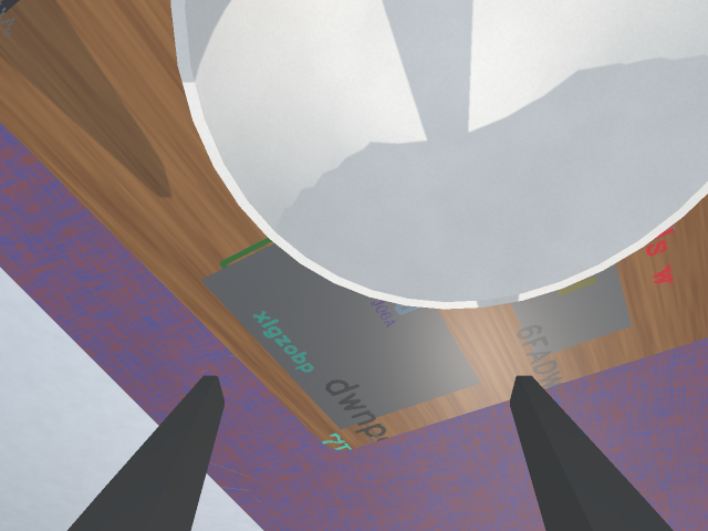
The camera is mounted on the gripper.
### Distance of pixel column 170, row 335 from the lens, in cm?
21.2 cm

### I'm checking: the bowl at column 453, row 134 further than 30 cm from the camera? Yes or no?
no

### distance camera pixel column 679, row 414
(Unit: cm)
24.1 cm

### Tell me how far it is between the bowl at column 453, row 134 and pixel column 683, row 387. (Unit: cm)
19.3 cm

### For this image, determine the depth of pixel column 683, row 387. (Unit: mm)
228 mm

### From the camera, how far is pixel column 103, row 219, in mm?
173 mm

